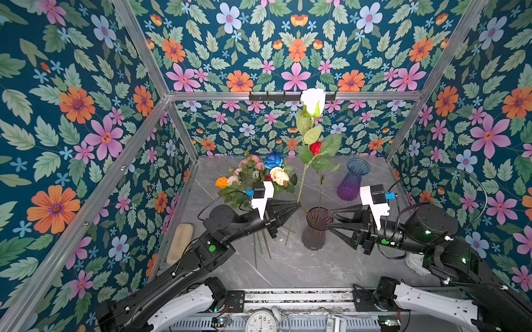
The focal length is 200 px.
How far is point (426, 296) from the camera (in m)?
0.581
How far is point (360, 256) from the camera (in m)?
0.863
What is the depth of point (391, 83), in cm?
91.5
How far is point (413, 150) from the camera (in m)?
1.042
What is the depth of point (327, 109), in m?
1.023
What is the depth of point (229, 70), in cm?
87.0
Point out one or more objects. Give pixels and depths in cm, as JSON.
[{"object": "dark pink ribbed glass vase", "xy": [319, 218], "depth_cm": 77.8}, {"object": "blue artificial flower", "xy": [275, 159], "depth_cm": 61.1}, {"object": "orange yellow artificial rose", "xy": [222, 182], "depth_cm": 105.0}, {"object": "aluminium front mounting rail", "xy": [291, 296], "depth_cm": 78.1}]
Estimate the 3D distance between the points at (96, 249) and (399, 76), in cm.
130.0
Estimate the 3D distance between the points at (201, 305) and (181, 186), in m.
0.709
